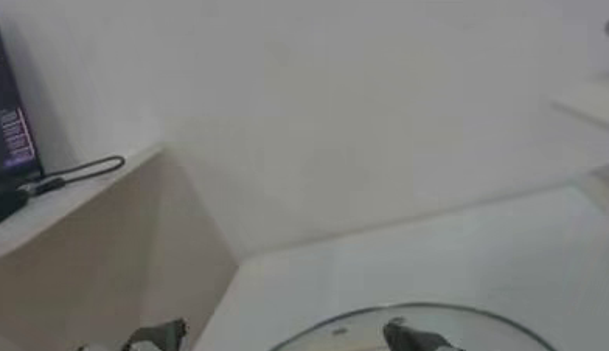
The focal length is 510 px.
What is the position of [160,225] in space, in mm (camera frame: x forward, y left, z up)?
(766, 221, -77)

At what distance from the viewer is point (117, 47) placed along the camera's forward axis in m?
0.697

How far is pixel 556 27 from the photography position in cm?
60.6

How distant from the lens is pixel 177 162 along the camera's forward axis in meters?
0.731

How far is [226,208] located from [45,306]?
396 millimetres

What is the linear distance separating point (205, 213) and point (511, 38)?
459mm

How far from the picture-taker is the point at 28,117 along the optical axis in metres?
0.747

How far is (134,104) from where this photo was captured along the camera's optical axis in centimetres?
71.6

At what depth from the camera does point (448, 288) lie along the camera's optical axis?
51.6 cm

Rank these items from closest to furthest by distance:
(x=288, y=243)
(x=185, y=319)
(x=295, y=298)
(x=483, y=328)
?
1. (x=483, y=328)
2. (x=295, y=298)
3. (x=288, y=243)
4. (x=185, y=319)

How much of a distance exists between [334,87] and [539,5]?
24.6 centimetres

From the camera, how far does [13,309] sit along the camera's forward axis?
0.860m

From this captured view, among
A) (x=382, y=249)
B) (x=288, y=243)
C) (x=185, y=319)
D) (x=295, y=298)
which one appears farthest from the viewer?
(x=185, y=319)

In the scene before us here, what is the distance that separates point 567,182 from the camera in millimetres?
646

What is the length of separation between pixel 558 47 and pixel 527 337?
357 mm

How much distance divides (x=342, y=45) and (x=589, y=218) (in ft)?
1.112

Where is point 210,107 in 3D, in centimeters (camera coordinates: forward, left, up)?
(69.9, 13.0, 9.2)

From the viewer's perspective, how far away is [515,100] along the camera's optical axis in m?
0.634

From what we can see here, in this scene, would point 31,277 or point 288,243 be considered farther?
point 31,277

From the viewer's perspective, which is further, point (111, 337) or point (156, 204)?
point (111, 337)

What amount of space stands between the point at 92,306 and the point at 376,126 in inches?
21.92

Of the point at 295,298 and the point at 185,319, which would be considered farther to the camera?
the point at 185,319

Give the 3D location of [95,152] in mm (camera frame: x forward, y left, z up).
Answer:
(747, 314, 34)
